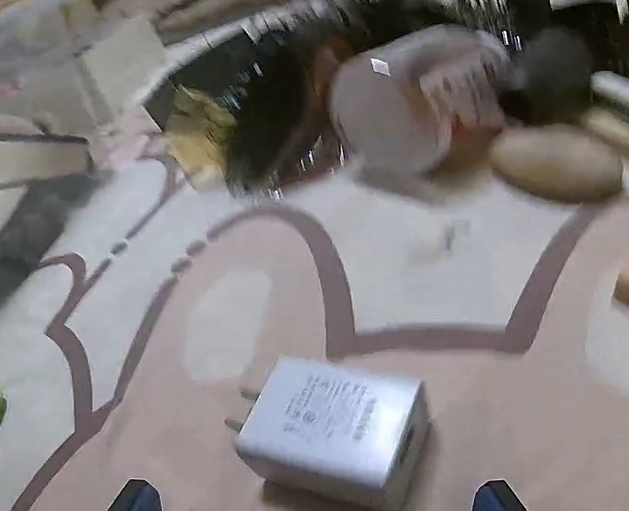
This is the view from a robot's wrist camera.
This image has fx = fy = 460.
In terms of distance to the camera, which is greater: pixel column 401, row 236 or pixel column 313, row 79?
=> That's pixel column 313, row 79.
Camera-to-pixel column 153, row 484 range? I need it in millimetres. Roughly is fine.
=> About 142 mm.
the depth at pixel column 367, row 12? I need it in millimetres. Roughly is fine.
=> 282 mm from the camera.
